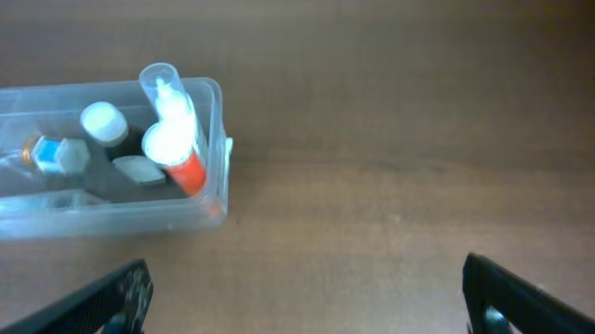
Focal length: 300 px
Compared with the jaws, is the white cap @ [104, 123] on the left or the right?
Left
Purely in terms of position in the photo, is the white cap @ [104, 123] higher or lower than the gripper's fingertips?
Higher
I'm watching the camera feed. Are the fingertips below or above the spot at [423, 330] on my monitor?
Above
